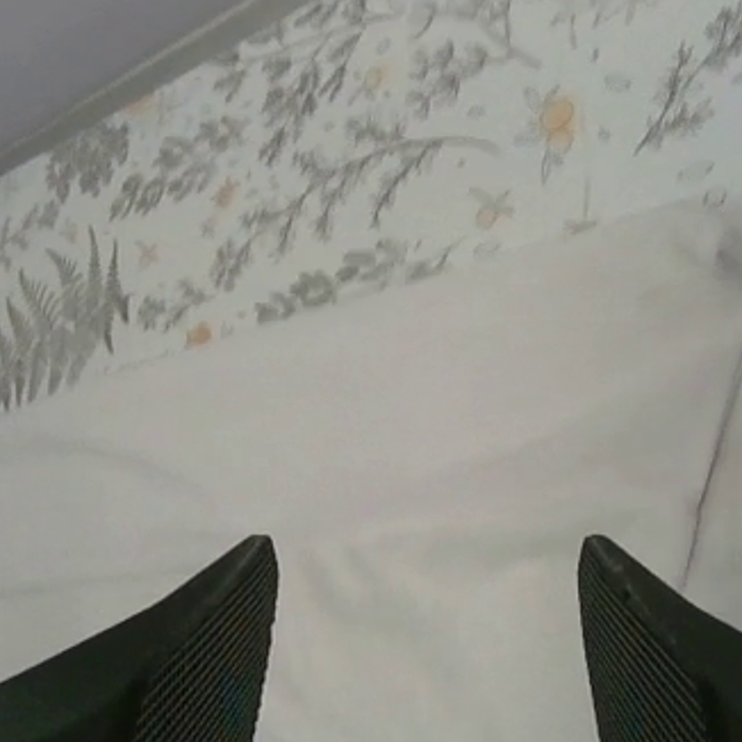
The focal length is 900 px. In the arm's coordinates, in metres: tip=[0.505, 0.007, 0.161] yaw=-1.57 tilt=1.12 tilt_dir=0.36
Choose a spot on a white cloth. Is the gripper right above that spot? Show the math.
White cloth: at (429, 440)
Where the gripper would land: (720, 557)
Gap right in the image: about -0.108 m
Gap up in the image: about 0.043 m
Image right, in the arm's axes = (cos(yaw), sin(yaw)) = (cos(-1.57), sin(-1.57)) = (0.001, -1.000)
Image up, in the arm's axes = (-sin(yaw), cos(yaw)) = (1.000, 0.001)
Move = gap right * image right + gap up * image up = -0.108 * (0.001, -1.000) + 0.043 * (1.000, 0.001) = (0.043, 0.108) m
Target = tip + move = (0.505, 0.007) + (0.043, 0.108) = (0.548, 0.115) m
Distance to move = sqrt(0.043^2 + 0.108^2) = 0.116 m
Lined up (within 0.02 m)? 0.116 >= 0.02, so no
